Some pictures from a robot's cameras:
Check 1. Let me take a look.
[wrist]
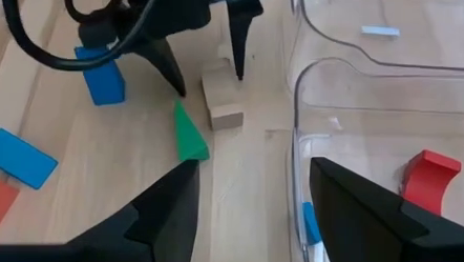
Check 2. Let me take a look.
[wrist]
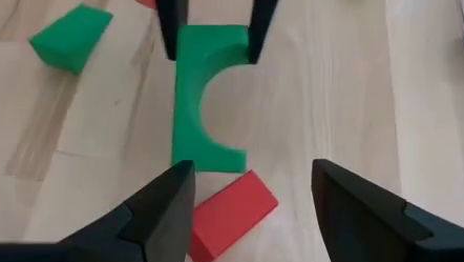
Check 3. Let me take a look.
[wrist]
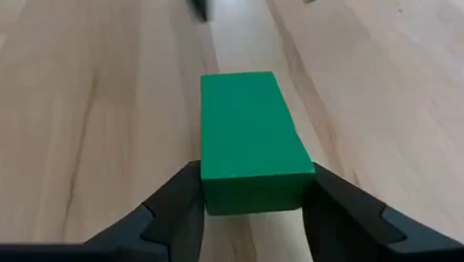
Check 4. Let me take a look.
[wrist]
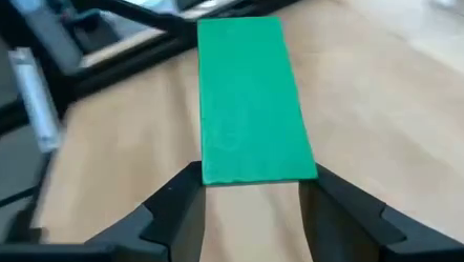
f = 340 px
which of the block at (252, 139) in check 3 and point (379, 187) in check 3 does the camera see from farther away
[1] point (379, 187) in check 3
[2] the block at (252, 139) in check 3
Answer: 1
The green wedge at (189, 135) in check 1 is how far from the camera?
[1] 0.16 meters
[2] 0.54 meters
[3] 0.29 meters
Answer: 3
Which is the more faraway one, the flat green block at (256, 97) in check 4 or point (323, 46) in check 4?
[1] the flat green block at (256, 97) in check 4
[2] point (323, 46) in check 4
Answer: 2
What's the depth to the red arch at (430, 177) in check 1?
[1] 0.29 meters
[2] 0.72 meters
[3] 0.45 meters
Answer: 1
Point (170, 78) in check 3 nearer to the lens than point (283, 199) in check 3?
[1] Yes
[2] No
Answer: 2
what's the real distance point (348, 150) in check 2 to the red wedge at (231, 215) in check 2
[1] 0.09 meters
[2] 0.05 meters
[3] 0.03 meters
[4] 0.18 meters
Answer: 1
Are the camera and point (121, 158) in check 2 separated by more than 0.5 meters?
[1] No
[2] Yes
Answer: 1
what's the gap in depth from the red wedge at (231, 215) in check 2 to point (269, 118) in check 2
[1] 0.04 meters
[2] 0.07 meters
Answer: 1
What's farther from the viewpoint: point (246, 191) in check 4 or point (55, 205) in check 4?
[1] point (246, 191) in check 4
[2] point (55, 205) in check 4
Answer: 2
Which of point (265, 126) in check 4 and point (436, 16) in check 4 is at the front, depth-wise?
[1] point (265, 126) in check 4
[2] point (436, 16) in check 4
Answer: 1
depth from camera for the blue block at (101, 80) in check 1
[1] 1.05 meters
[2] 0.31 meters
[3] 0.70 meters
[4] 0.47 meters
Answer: 2
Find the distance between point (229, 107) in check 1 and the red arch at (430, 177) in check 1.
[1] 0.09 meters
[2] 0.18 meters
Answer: 2
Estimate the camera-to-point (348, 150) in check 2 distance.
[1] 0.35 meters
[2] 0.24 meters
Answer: 2
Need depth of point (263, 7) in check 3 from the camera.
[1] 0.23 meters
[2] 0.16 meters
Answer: 1
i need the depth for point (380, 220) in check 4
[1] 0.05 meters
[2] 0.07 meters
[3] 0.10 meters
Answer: 2
